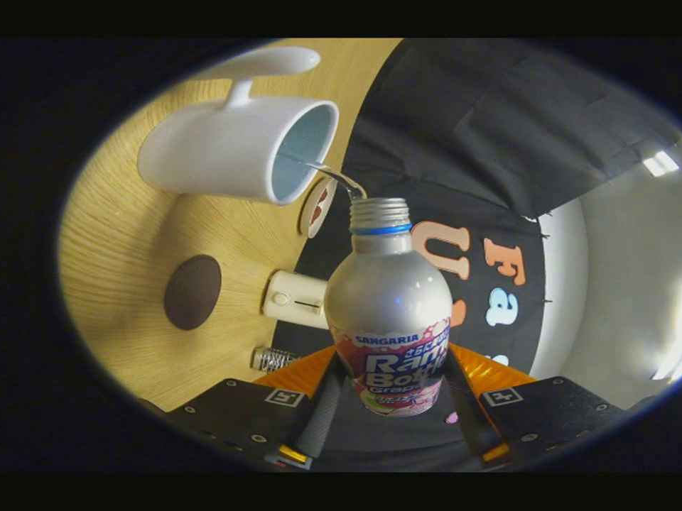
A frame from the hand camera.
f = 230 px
The white mug seen at (236, 145) is how far from the camera?
About 8cm.
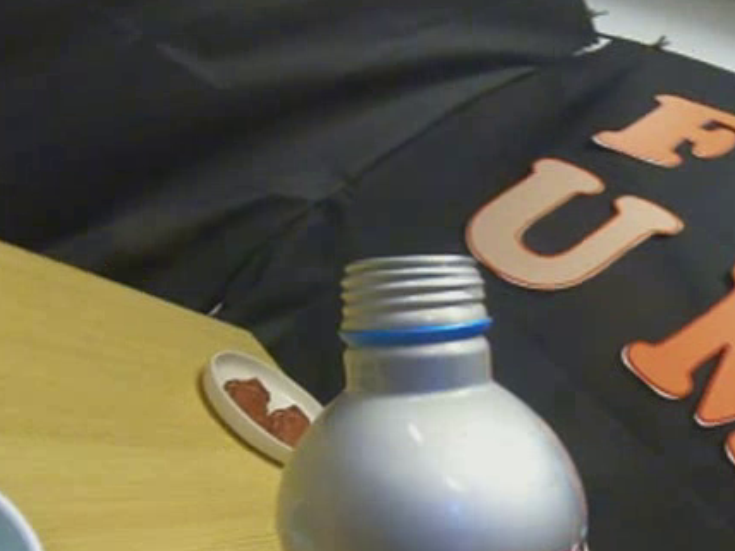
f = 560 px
The spot at pixel (378, 301) is how far from the camera?
About 10cm.
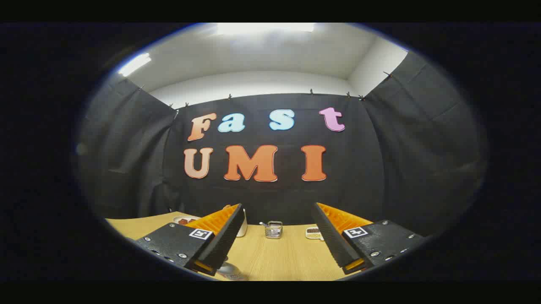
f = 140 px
The spot at pixel (330, 106) is how far from the camera?
About 95cm.
